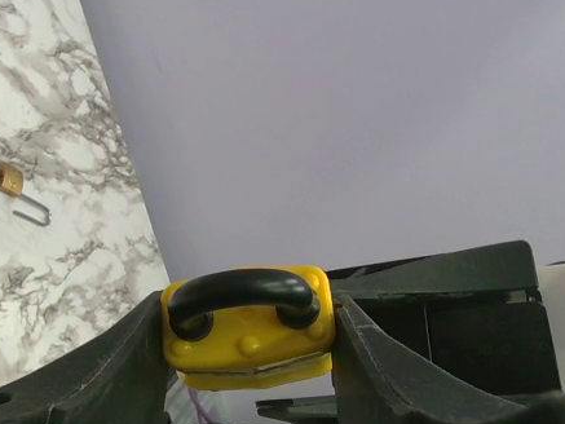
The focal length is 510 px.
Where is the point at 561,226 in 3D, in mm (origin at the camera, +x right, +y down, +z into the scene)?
(411, 22, 747)

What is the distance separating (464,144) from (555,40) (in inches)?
7.03

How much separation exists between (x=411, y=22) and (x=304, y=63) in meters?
0.165

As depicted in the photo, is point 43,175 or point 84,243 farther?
point 84,243

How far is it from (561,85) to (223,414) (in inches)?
29.69

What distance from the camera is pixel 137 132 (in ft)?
2.800

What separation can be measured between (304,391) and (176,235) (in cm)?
35.1

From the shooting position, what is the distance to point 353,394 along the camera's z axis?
94 mm

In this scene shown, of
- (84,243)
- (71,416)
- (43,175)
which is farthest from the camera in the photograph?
(84,243)

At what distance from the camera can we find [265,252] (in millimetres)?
842

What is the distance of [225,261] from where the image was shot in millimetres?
858

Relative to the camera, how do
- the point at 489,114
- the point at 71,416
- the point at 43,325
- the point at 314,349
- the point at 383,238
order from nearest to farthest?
the point at 71,416 → the point at 314,349 → the point at 43,325 → the point at 489,114 → the point at 383,238

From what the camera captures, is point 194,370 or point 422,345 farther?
point 422,345

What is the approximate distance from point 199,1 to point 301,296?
0.781 meters

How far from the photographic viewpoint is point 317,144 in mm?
800

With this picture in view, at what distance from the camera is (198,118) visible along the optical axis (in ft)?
2.726

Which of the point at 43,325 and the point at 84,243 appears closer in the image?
the point at 43,325

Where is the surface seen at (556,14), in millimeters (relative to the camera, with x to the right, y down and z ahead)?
(374, -268, 705)

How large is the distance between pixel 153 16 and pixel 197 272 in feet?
1.394

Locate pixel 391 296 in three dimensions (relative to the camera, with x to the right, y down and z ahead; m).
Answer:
(0.045, 0.035, 0.208)

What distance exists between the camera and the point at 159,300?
0.132 metres

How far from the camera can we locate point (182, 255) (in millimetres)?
870

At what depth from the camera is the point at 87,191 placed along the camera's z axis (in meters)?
0.676
